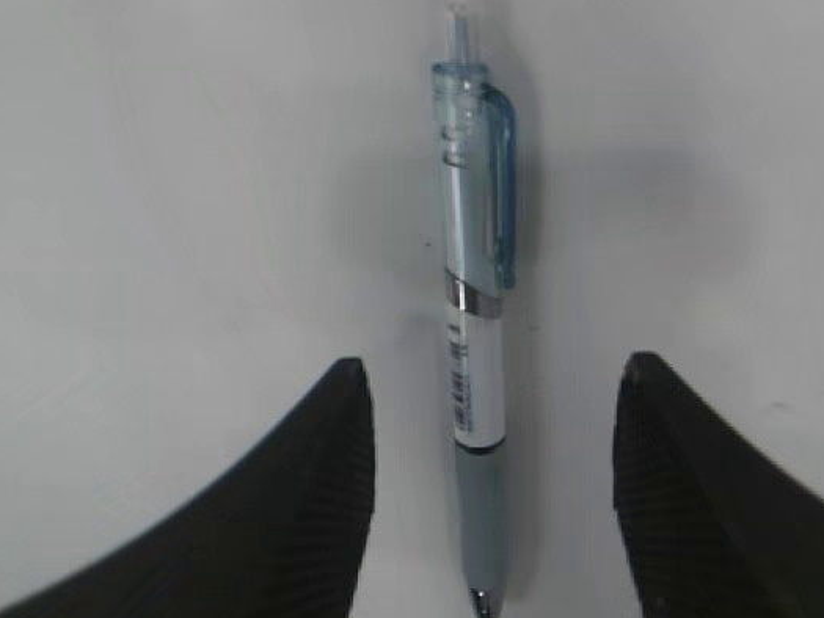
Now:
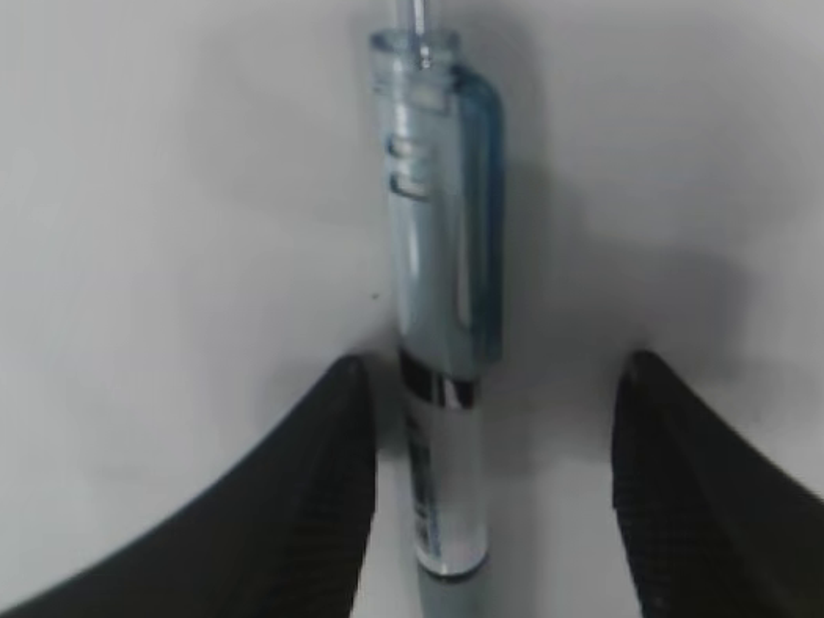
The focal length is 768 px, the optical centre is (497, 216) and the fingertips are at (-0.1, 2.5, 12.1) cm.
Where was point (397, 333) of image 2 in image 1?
[445, 261]
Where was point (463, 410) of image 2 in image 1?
[489, 319]
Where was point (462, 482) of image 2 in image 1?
[488, 374]
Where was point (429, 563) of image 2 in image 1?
[463, 438]
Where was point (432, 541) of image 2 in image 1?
[466, 420]
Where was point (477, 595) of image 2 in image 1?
[498, 463]
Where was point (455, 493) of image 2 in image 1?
[484, 382]
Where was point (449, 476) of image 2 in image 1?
[479, 368]
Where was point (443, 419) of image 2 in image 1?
[475, 324]
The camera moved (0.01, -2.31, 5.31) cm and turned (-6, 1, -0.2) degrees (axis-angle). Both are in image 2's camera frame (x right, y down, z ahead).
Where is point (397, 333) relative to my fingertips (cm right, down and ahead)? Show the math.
In image 1: (445, 261)
Lens distortion: small
Corrected for the turn = (445, 261) rotated by (6, -1, 0.2) degrees = (432, 180)
Shift in y = 180 - 333 = -153 px
Pixels from centre = 180 - 216 = -36 px
Depth = (focal length · move down - pixels from centre · move ahead) / shift = (768 · (-2.31) - (-36) · 5.31) / (-153) = (-1774.08 - (-191.16)) / (-153) = -1582.92 / (-153) = 10.3 cm
Right of the camera = (x - centre x) · depth / focal length = (397 - 497) · 10.3 / 768 = -1.3 cm
Down from the camera = (y - centre y) · depth / focal length = (333 - 216) · 10.3 / 768 = 1.6 cm
From the fingertips = (right, down, depth) - fingertips = (-1.3, 1.6, 10.3) - (-0.1, 2.5, 12.1) = (-1.2, -0.9, -1.8) cm
Between the fingers? maybe
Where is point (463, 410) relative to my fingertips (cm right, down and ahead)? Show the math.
In image 1: (489, 319)
Lens distortion: small
Corrected for the turn = (489, 319) rotated by (6, -1, 0.2) degrees = (475, 238)
Shift in y = 238 - 410 = -172 px
Pixels from centre = 238 - 216 = 22 px
Depth = (focal length · move down - pixels from centre · move ahead) / shift = (768 · (-2.31) - 22 · 5.31) / (-172) = (-1774.08 - 116.82) / (-172) = -1890.9 / (-172) = 11.0 cm
Right of the camera = (x - centre x) · depth / focal length = (463 - 497) · 11.0 / 768 = -0.5 cm
Down from the camera = (y - centre y) · depth / focal length = (410 - 216) · 11.0 / 768 = 2.8 cm
From the fingertips = (right, down, depth) - fingertips = (-0.5, 2.8, 11.0) - (-0.1, 2.5, 12.1) = (-0.4, 0.3, -1.1) cm
Between the fingers? yes
